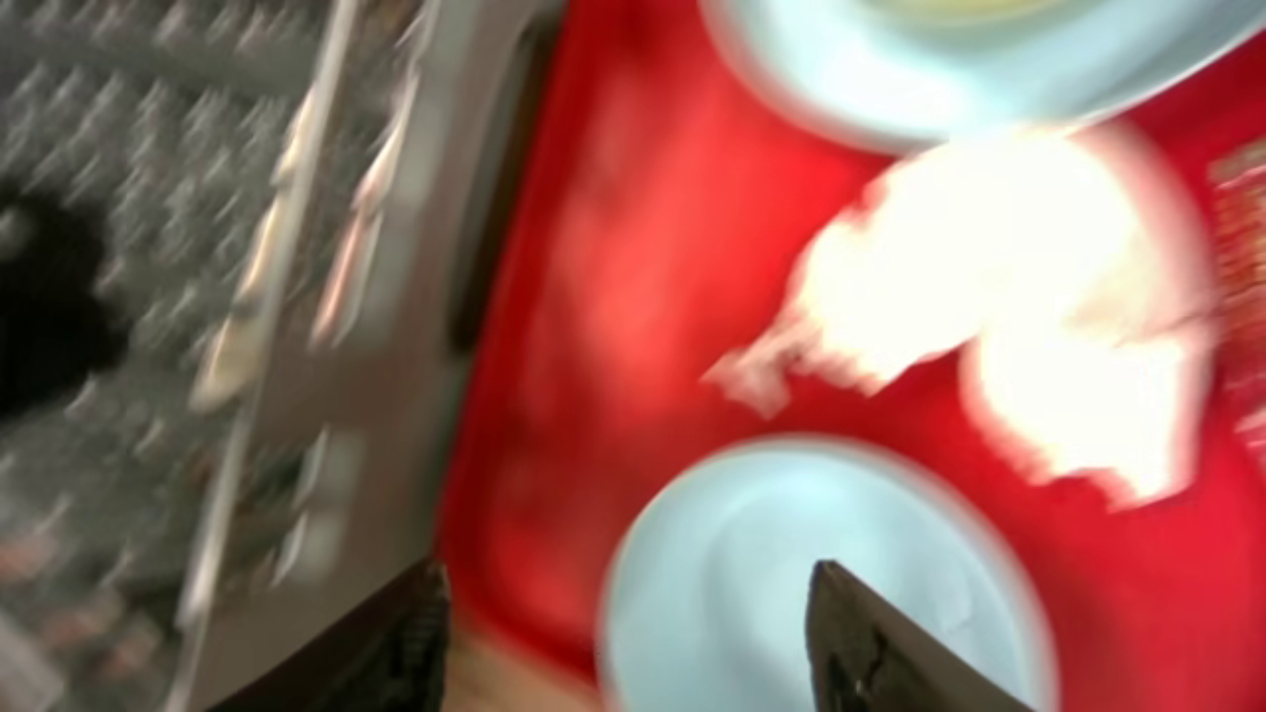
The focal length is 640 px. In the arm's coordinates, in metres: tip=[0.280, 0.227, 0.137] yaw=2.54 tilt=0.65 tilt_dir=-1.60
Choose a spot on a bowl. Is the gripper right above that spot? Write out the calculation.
Bowl: at (788, 503)
Spot straight below the gripper: (780, 496)
Offset right in the image ≈ 0.002 m
Offset up in the image ≈ -0.003 m
Image right, in the arm's axes = (cos(yaw), sin(yaw)) = (cos(2.54), sin(2.54)) = (-0.824, 0.566)
Image up, in the arm's axes = (-sin(yaw), cos(yaw)) = (-0.566, -0.824)
Move = offset right · image right + offset up · image up = 0.002 · (-0.824, 0.566) + (-0.003) · (-0.566, -0.824) = (0.000, 0.004) m
Goal = tip + move = (0.280, 0.227) + (0.000, 0.004) = (0.280, 0.231) m
Distance to move = √(0.000² + 0.004²) = 0.004 m
Lined up (within 0.02 m)? 0.004 < 0.02, so yes
